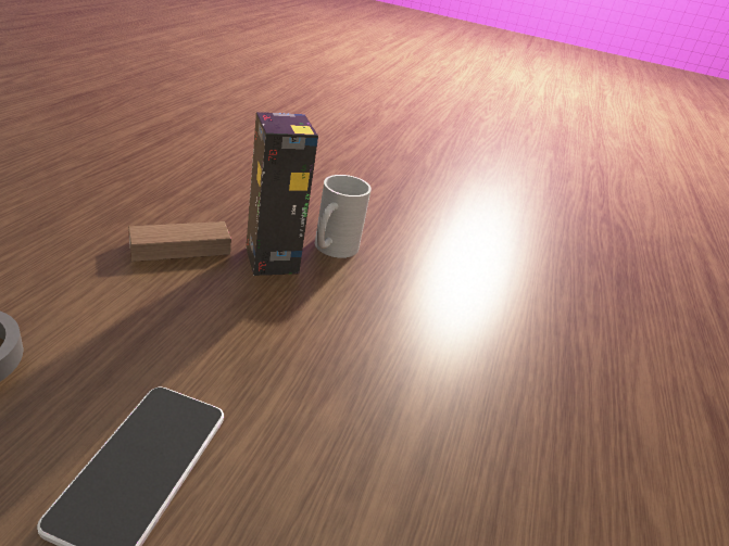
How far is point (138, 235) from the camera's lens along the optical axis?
710 mm

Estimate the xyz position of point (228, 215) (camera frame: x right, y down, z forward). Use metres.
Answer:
(-0.207, -0.087, 0.840)

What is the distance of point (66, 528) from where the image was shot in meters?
0.415

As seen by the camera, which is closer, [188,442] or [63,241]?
[188,442]

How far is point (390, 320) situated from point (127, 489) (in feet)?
1.168

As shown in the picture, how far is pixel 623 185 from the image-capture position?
1.233m

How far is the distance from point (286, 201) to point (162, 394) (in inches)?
10.55

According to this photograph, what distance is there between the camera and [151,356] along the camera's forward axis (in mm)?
580

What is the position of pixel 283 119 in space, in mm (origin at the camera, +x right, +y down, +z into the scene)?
(-98, -183, 660)

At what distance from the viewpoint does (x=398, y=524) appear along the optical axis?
0.480m

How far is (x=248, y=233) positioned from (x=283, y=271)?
74 mm

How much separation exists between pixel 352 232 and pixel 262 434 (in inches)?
13.27

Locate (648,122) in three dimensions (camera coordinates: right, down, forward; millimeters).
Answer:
(844, -452, 1708)

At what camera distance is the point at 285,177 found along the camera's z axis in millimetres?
657

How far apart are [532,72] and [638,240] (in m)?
1.212

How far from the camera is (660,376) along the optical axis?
0.710m

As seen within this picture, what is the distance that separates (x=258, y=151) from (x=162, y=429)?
33.5 cm

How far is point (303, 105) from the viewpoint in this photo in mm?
1311

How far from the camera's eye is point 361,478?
51.0cm
